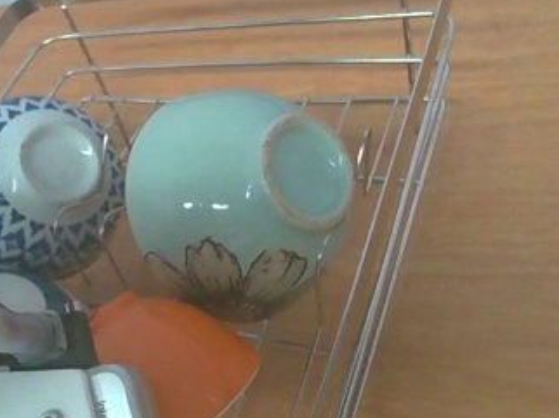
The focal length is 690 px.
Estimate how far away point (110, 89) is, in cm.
57.5
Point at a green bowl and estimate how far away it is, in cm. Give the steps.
Location: (224, 202)
Opposite edges: (126, 187), (347, 210)
Size in the image = √((347 - 126)² + (210 - 187)²) = 222 px
Actual size ≈ 10.1 cm
Distance from the camera = focal length · actual size / size in the image = 690 · 10.1 / 222 = 31.4 cm
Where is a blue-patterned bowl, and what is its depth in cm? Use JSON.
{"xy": [7, 193], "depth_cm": 37.4}
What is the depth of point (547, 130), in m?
0.388
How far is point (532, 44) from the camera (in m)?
0.429
